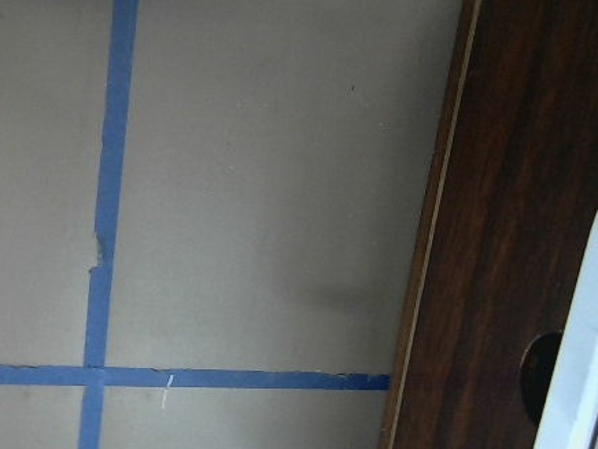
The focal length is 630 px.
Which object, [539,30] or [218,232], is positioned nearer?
[539,30]

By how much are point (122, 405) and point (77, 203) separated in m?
0.103

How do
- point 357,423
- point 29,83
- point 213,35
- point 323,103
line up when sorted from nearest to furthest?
point 29,83, point 213,35, point 323,103, point 357,423

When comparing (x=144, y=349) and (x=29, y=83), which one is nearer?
(x=29, y=83)

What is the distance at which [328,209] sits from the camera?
0.320 meters

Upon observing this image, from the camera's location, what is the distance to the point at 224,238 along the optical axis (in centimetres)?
30.5

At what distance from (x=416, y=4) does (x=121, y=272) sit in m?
0.189

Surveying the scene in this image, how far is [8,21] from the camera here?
0.842 feet

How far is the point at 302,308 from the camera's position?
327 mm

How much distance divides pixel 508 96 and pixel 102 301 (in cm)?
20.4

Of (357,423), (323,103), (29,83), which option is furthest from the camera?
(357,423)

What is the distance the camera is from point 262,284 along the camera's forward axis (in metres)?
0.317

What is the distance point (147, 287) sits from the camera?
298mm

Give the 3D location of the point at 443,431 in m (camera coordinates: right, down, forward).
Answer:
(0.070, 0.100, 0.304)

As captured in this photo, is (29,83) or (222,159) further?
(222,159)

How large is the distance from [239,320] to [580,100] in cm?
18.0

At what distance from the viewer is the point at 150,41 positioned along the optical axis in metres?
0.276

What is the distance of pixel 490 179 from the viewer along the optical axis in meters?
0.286

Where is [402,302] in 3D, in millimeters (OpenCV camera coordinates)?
(56, 43, 346)

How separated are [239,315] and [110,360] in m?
0.066

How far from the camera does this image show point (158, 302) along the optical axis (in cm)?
30.1

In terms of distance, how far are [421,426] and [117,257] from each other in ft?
0.569

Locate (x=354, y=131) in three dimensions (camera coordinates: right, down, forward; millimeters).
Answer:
(27, -46, 316)
